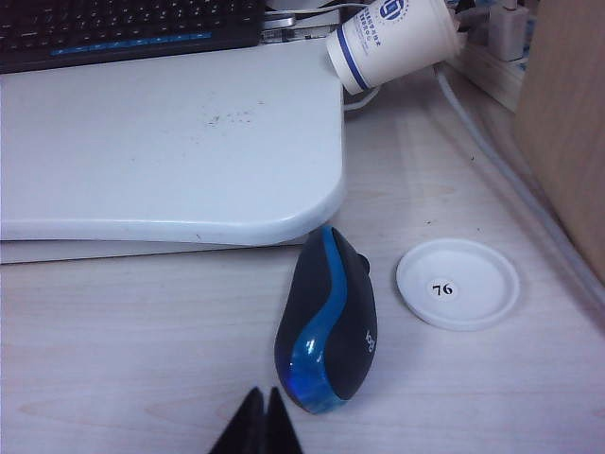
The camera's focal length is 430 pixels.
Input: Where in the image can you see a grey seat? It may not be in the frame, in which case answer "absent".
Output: absent
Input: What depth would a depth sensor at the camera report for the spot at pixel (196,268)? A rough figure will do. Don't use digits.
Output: Twenty-nine centimetres
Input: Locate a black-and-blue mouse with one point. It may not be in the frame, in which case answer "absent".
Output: (328,331)
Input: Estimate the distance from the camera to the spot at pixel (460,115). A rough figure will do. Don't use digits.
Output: Thirty-five centimetres
